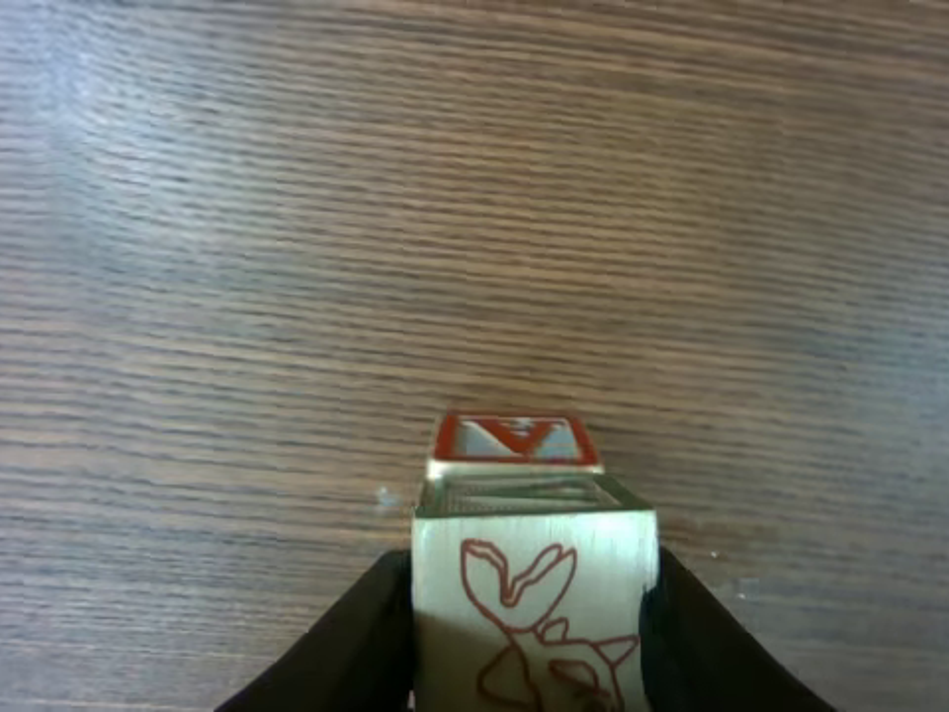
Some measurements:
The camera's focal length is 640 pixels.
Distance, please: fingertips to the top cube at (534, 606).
1.3 cm
